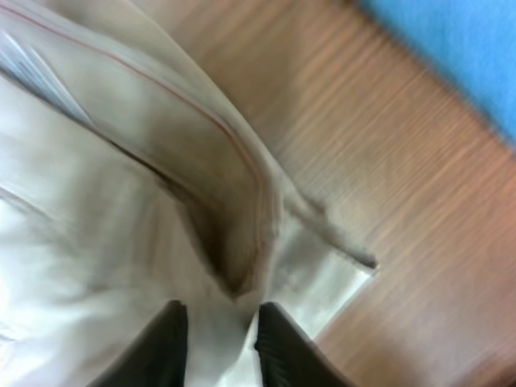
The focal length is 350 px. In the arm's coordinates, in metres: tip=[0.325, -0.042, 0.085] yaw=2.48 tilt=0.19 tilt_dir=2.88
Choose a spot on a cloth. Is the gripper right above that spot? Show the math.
Cloth: at (91, 199)
Going straight down, the gripper lands at: (193, 204)
Gap right in the image ≈ -0.047 m
Gap up in the image ≈ 0.007 m
Image right, in the arm's axes = (cos(yaw), sin(yaw)) = (cos(2.48), sin(2.48)) = (-0.789, 0.614)
Image up, in the arm's axes = (-sin(yaw), cos(yaw)) = (-0.614, -0.789)
Move = gap right × image right + gap up × image up = -0.047 × (-0.789, 0.614) + 0.007 × (-0.614, -0.789) = (0.033, -0.034) m
Goal = tip + move = (0.325, -0.042) + (0.033, -0.034) = (0.358, -0.076) m
Length of the move = √(0.033² + (-0.034)²) = 0.047 m
Lined up (within 0.02 m)? 0.047 ≥ 0.02, so no
